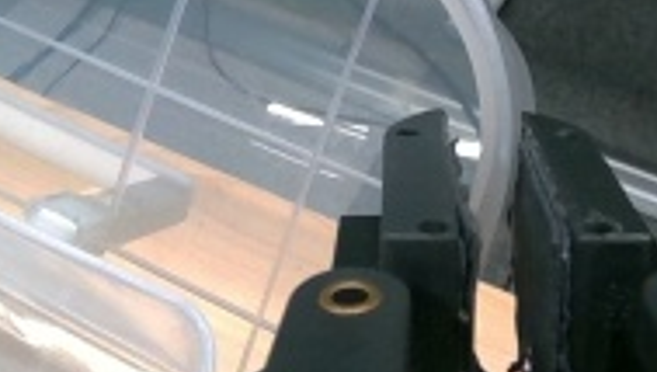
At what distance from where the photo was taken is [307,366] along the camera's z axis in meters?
0.067

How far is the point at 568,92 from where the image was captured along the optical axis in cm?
128.1

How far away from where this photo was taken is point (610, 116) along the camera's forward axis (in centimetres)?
124.9

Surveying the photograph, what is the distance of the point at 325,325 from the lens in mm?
72
